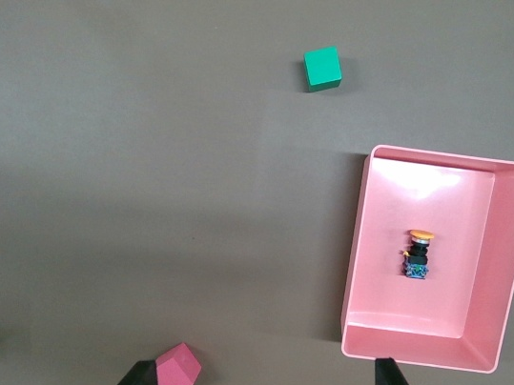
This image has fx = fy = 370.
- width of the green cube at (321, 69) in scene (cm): 5.3
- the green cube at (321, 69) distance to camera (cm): 55.1
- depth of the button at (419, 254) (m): 0.612
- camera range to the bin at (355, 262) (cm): 55.8
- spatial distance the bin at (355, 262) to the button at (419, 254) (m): 0.128
